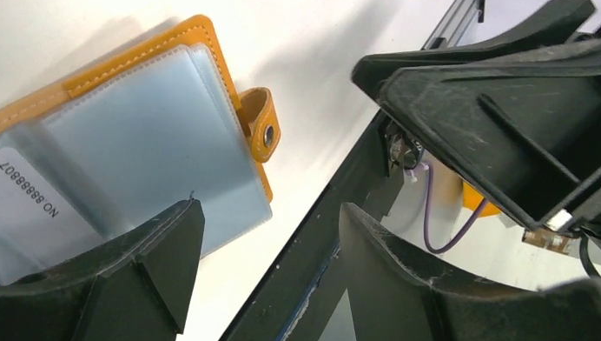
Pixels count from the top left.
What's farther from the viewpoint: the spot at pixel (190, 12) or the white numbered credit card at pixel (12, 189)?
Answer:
It's the spot at pixel (190, 12).
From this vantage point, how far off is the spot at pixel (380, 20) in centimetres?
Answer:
About 33.1 cm from the camera.
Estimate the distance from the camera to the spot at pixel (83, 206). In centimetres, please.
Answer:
Roughly 13.4 cm.
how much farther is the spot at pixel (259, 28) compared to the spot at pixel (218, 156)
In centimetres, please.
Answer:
About 4.7 cm further away.
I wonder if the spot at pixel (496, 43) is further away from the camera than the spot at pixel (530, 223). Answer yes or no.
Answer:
Yes.
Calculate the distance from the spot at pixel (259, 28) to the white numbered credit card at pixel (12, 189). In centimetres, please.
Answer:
Straight line: 14.0 cm.
